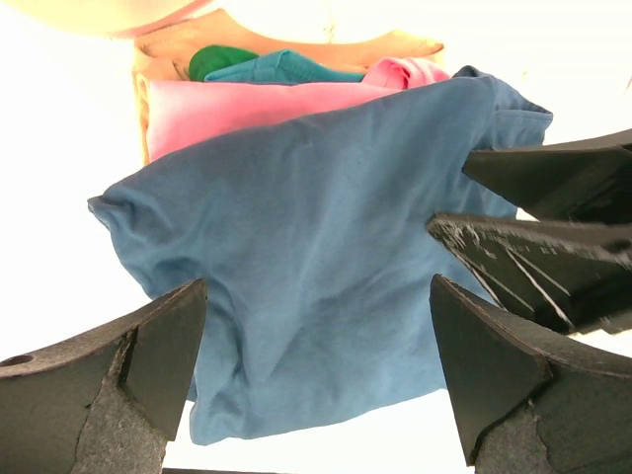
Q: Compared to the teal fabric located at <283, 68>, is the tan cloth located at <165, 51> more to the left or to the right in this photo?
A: left
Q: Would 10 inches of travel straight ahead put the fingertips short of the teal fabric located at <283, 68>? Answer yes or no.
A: no
